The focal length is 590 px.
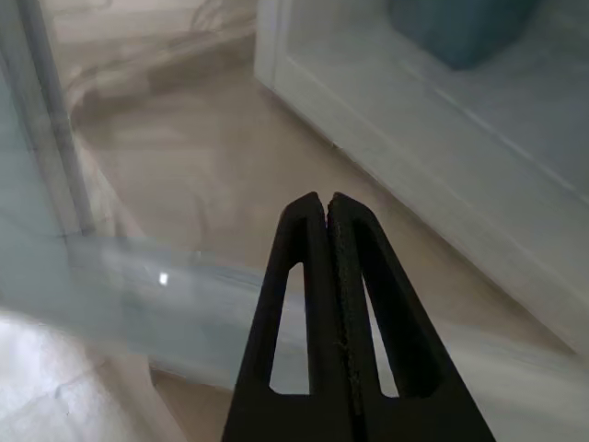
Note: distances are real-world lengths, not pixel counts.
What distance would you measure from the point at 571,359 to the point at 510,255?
73 millimetres

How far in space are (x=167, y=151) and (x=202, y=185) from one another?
43mm

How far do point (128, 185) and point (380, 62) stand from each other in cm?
20.5

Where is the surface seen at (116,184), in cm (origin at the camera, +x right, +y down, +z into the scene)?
(-12.8, -2.6, 43.3)

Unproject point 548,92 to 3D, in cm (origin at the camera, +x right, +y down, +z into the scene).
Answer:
(18.3, -9.2, 44.5)

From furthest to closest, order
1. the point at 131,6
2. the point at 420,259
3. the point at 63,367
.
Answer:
the point at 63,367 > the point at 131,6 > the point at 420,259

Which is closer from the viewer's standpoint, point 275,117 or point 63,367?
point 275,117

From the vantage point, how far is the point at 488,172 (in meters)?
0.39

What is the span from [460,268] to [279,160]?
152 mm

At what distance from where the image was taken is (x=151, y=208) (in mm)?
422

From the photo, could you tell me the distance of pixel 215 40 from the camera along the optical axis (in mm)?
500

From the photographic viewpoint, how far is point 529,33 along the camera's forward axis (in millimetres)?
486

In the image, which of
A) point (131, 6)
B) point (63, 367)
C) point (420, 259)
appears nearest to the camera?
point (420, 259)

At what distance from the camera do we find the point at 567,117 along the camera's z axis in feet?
1.41

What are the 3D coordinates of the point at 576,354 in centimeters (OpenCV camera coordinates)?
(16.7, 7.9, 35.9)

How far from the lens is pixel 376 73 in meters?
0.45

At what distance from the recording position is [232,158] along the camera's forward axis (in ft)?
1.49

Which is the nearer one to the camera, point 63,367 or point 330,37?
point 330,37

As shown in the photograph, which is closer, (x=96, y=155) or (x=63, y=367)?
(x=96, y=155)

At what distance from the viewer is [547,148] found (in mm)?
409

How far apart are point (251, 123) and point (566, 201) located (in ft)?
0.77

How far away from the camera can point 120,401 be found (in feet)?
3.91

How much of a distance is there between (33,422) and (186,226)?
3.135ft
